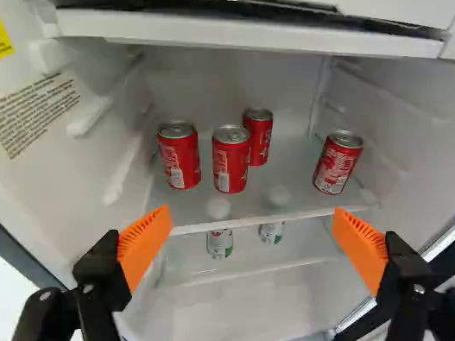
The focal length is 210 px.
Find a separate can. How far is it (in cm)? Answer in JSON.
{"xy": [339, 162], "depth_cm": 32.3}
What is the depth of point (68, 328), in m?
0.102
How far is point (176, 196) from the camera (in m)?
0.342
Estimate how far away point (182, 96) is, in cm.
43.1
